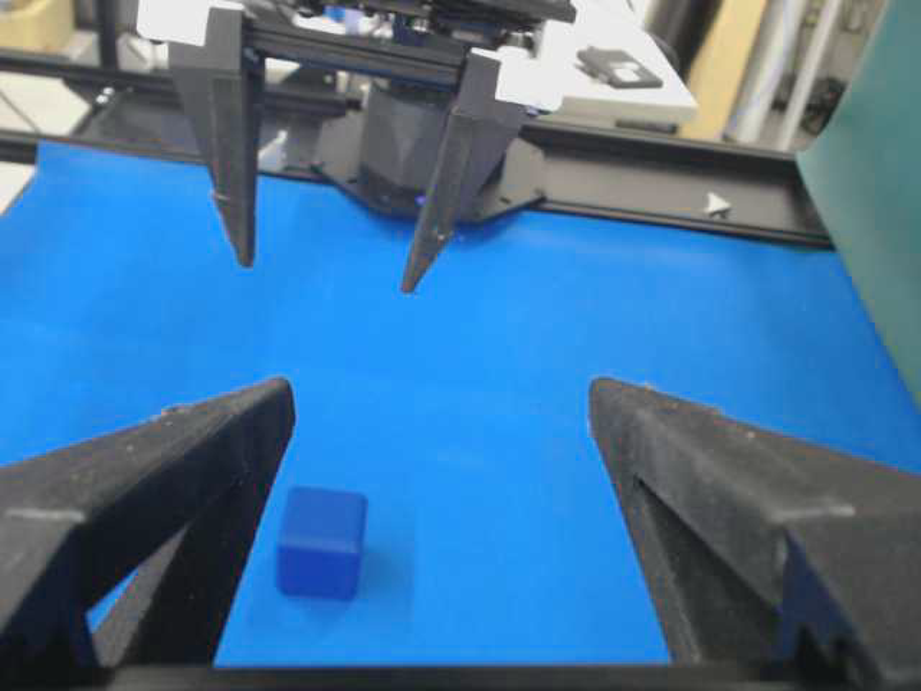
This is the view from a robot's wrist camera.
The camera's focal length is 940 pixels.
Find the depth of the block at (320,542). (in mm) 426 millimeters
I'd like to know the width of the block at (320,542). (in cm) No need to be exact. 4 centimeters
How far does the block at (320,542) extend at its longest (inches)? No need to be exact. 2 inches
